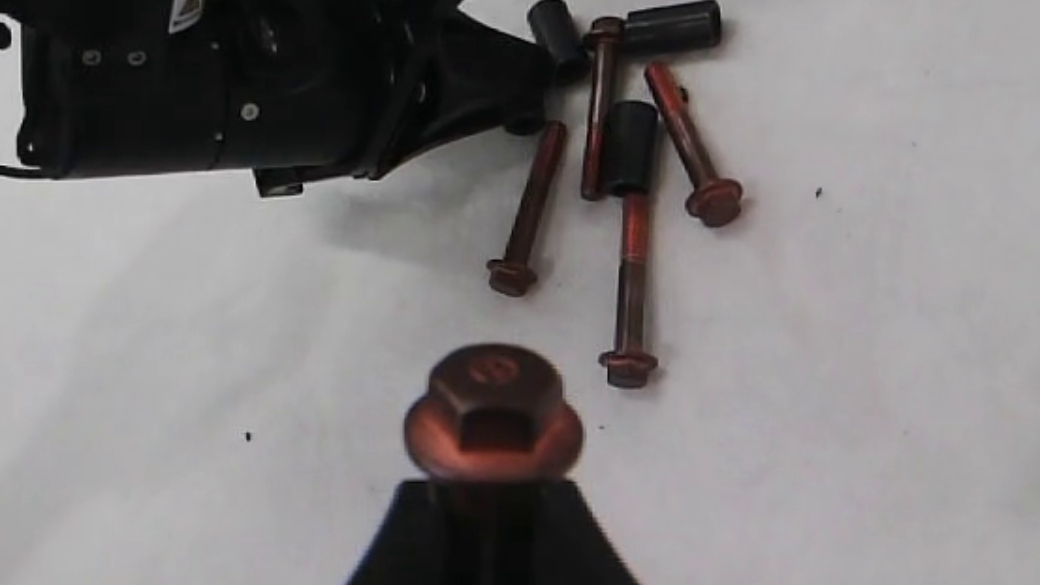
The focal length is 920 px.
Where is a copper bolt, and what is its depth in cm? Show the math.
Pixel: (602, 38)
Edge pixels: (584, 197), (607, 16)
Apparent span = sqrt((607 - 584)^2 + (197 - 16)^2) = 182 px
Real span: about 7.2 cm
Distance from the camera = focal length * real span / apparent span = 920 * 7.2 / 182 = 36.4 cm
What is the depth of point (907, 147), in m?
0.313
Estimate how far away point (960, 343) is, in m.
0.287
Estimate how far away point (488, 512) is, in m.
0.098
